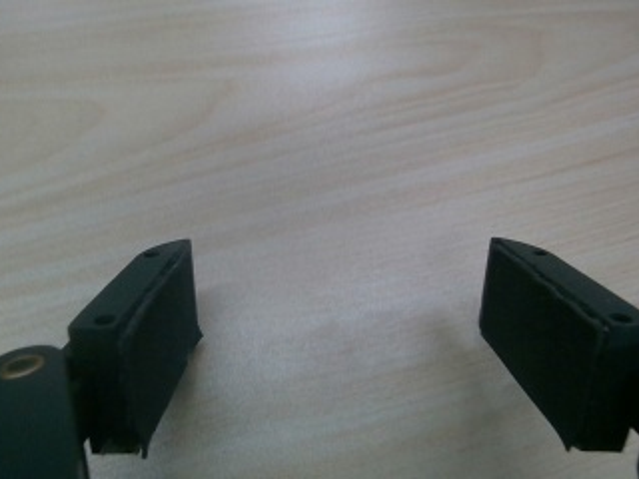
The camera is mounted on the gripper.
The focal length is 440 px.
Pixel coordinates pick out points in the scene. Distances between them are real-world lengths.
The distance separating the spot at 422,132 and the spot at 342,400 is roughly 9.0 centimeters.
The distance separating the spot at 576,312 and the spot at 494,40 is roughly 13.9 centimeters.
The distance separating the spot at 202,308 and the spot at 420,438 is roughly 6.2 centimeters.
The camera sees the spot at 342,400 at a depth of 10.5 centimeters.
